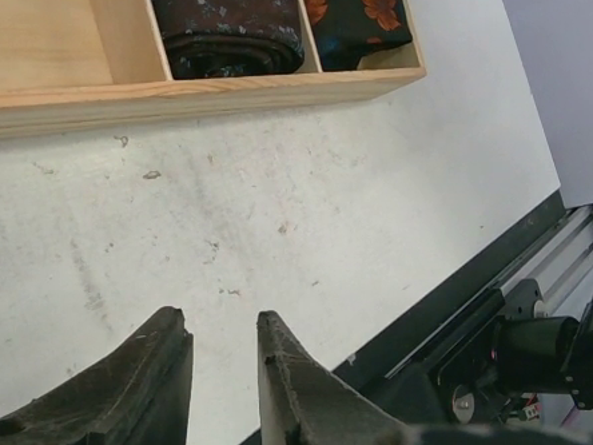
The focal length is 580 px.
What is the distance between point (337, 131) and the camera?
425 millimetres

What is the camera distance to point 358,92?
0.414 m

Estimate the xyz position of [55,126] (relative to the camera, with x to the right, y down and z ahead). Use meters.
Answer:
(-0.112, -0.045, 0.261)

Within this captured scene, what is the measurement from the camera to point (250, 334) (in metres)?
0.337

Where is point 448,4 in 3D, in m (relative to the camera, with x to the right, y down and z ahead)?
(0.142, -0.205, 0.573)

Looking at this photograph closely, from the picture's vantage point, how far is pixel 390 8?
0.386 m

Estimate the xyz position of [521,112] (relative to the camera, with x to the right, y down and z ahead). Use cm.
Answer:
(23.7, -11.5, 64.4)

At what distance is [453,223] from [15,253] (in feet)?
1.214

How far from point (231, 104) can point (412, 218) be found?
0.200 metres

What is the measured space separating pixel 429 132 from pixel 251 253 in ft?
0.768

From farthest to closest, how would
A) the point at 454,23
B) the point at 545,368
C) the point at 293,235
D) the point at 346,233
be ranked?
1. the point at 454,23
2. the point at 545,368
3. the point at 346,233
4. the point at 293,235

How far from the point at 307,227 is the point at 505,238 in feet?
0.888

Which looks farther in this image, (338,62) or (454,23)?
(454,23)

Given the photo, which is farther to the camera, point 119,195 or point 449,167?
point 449,167

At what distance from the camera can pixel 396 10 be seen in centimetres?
39.3

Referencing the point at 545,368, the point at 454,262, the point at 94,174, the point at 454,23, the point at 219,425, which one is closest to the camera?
the point at 94,174

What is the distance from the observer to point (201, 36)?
10.95 inches

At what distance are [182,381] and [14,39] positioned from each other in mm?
208

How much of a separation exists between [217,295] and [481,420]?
275 mm

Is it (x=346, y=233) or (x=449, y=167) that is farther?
(x=449, y=167)

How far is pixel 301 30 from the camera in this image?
1.073 ft

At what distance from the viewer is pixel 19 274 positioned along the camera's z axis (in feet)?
0.819

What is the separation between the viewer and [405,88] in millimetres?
496
